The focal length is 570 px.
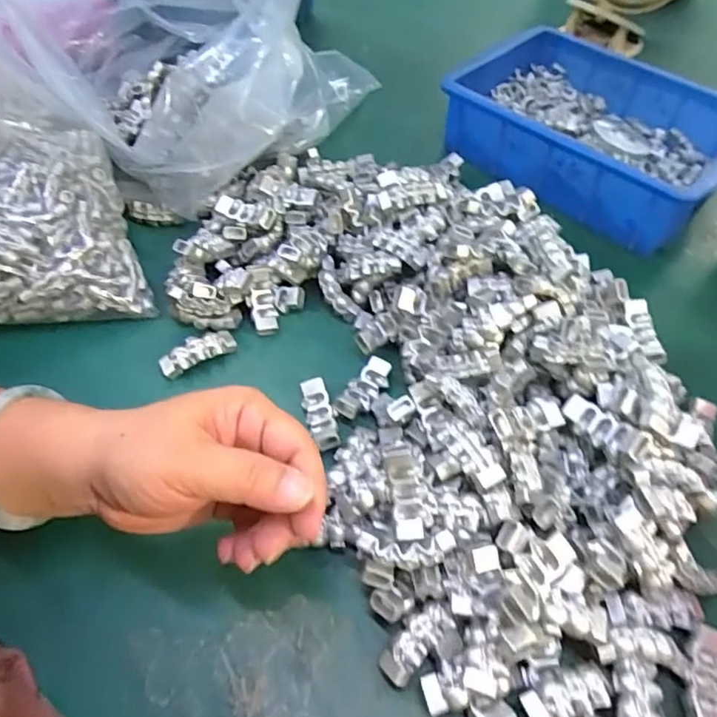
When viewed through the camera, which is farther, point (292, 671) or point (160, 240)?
point (160, 240)

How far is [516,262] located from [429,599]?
198 mm

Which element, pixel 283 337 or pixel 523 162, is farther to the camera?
pixel 523 162

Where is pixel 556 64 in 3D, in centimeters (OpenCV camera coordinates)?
(20.7, -30.8, 56.2)

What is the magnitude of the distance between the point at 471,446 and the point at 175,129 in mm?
341

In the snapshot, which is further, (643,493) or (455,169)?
(455,169)

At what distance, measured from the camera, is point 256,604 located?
306 mm

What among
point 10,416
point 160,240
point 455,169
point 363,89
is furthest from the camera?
point 363,89

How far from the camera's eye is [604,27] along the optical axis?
66.8 cm

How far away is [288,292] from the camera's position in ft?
1.362

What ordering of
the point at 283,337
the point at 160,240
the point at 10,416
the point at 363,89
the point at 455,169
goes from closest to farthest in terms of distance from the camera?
1. the point at 10,416
2. the point at 283,337
3. the point at 160,240
4. the point at 455,169
5. the point at 363,89

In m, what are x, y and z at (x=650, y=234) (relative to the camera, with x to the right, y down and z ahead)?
(0.241, -0.103, 0.451)

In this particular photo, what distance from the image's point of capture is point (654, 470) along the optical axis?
0.955ft

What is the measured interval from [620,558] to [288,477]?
0.167 m

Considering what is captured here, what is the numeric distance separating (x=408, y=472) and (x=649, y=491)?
121 mm

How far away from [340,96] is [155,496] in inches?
17.63

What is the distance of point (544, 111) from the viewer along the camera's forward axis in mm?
527

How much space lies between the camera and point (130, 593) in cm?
30.9

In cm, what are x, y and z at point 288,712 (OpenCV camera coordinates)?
(-3.1, 16.0, 27.8)

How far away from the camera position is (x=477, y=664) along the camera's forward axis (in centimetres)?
26.3

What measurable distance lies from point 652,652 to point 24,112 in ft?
1.681

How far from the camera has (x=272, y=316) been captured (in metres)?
0.405

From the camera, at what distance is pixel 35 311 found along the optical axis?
384mm
